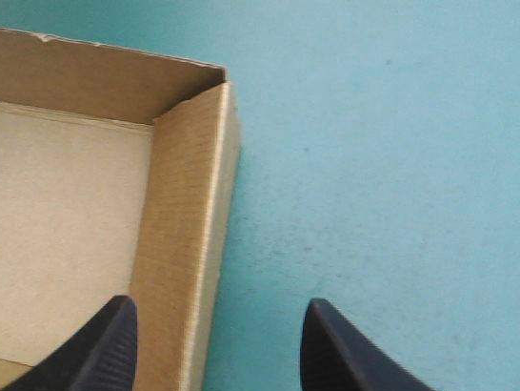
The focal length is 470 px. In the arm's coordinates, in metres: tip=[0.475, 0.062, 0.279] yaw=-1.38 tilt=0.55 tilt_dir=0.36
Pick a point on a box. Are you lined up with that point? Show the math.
Box: pixel (74, 162)
Going straight down, the gripper lands at: (243, 308)
Error right in the picture ≈ -0.122 m
Error up in the picture ≈ 0.100 m
Picture right, in the arm's axes = (cos(yaw), sin(yaw)) = (cos(-1.38), sin(-1.38)) = (0.190, -0.982)
Picture up, in the arm's axes = (-sin(yaw), cos(yaw)) = (0.982, 0.190)
Move = error right × picture right + error up × picture up = -0.122 × (0.190, -0.982) + 0.100 × (0.982, 0.190) = (0.075, 0.139) m
Target = tip + move = (0.475, 0.062) + (0.075, 0.139) = (0.550, 0.201) m
Distance to move = √(0.075² + 0.139²) = 0.158 m
Lined up (within 0.02 m)? 0.158 ≥ 0.02, so no
